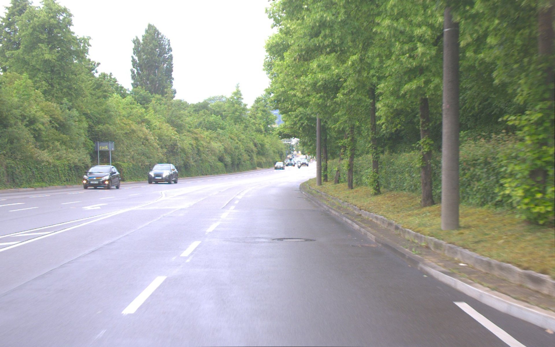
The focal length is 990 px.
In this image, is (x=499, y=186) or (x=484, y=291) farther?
(x=499, y=186)

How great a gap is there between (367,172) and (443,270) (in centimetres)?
3177

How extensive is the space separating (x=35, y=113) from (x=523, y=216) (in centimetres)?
4731

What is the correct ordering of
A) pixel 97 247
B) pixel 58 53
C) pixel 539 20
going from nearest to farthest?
pixel 539 20
pixel 97 247
pixel 58 53

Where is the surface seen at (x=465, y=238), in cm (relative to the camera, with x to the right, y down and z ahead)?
(278, 100, 1448)

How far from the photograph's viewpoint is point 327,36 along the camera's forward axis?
22.8 m

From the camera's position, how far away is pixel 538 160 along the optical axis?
13387mm

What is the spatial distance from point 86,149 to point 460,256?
182 feet

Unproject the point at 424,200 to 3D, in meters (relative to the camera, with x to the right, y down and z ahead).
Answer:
(3.87, 0.79, 25.74)

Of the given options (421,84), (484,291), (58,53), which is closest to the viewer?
(484,291)

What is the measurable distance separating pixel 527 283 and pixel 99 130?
69.8 meters

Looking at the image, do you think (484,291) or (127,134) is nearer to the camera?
(484,291)

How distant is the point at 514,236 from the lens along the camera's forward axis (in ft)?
44.4

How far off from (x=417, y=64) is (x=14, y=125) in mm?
38834

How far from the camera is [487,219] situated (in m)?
17.3

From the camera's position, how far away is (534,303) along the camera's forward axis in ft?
31.3

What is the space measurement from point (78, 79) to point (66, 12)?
501cm

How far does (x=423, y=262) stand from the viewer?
13.9 metres

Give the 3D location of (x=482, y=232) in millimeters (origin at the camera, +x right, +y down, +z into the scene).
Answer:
(3158, 956, 15135)

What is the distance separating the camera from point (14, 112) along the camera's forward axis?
179 ft

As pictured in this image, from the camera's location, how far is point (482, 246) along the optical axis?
527 inches

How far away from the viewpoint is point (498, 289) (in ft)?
34.2
